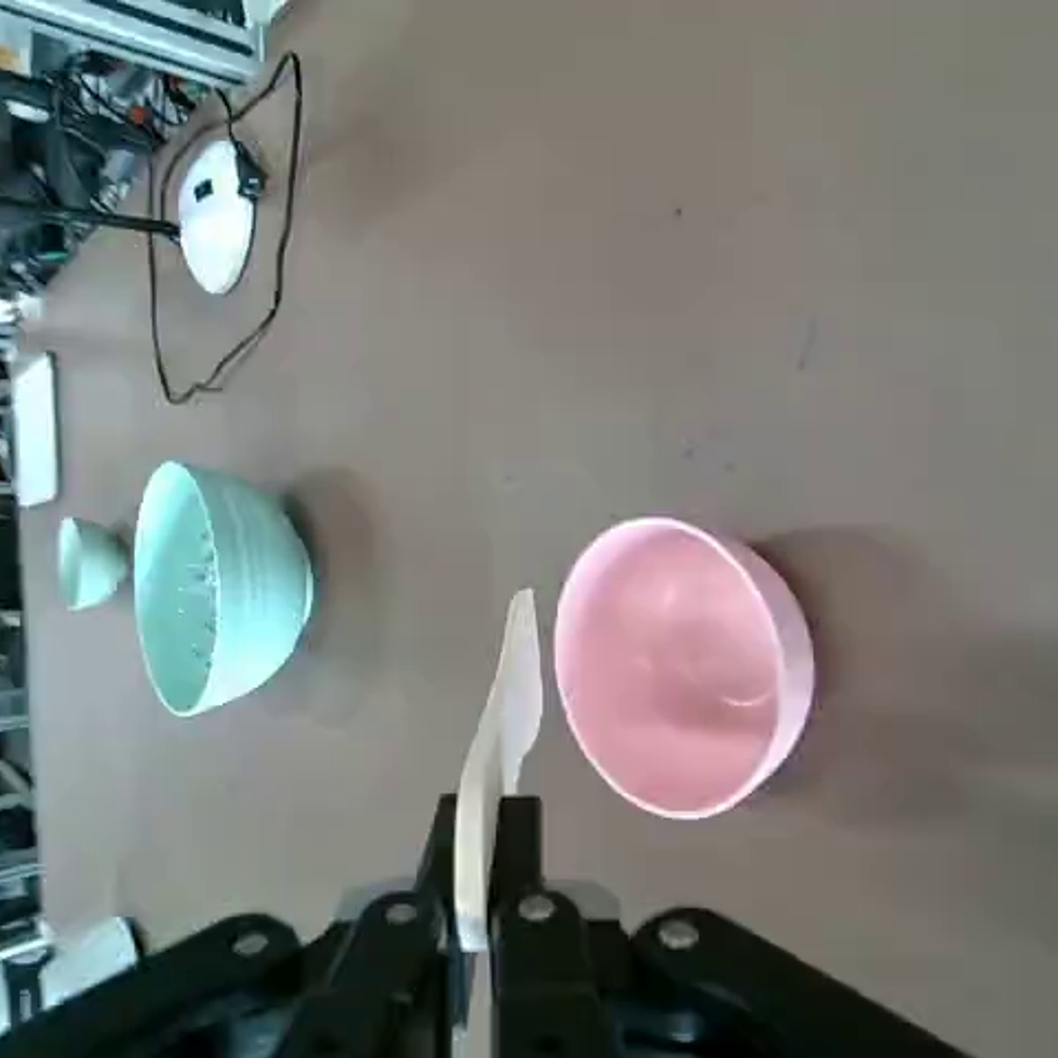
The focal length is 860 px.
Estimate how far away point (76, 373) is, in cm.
125.9
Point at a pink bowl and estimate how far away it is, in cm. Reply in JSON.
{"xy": [684, 655], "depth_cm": 38.5}
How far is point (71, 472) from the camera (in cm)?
130.2
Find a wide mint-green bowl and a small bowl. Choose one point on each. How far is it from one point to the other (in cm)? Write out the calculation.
Wide mint-green bowl: at (223, 574), depth ~ 59.6 cm
Small bowl: at (91, 552), depth ~ 106.5 cm
Offset in the image plane ~ 34.3 cm
Depth offset = 106.5 - 59.6 = 46.9 cm
Distance = sqrt(offset in the image plane**2 + depth offset**2) = sqrt(34.3**2 + 46.9**2) = 58.1 cm
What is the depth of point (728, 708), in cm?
36.8
